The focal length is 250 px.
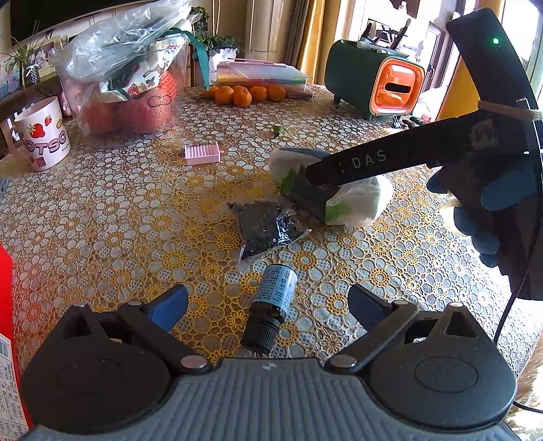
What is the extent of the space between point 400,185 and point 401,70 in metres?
0.278

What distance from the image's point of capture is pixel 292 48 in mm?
1335

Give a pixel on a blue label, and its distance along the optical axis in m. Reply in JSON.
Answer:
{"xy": [272, 302], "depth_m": 0.155}

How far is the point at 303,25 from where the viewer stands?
3.878ft

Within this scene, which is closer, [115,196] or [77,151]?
[115,196]

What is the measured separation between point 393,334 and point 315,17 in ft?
5.587

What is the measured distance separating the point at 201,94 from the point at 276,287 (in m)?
0.425

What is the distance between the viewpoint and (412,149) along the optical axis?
0.444ft

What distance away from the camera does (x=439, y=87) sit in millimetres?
2000

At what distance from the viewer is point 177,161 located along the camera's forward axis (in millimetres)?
293

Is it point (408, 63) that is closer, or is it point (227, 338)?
point (227, 338)

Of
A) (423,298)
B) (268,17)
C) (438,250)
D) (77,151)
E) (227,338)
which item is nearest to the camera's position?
(227,338)

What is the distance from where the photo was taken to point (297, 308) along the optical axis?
7.05 inches

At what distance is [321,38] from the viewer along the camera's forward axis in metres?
1.286

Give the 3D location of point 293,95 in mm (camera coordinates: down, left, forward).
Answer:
(-271, -52, 477)

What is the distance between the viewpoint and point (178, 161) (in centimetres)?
29.2

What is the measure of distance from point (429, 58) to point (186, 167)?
2.709m

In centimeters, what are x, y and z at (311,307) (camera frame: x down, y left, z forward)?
(6.0, -3.2, 18.1)
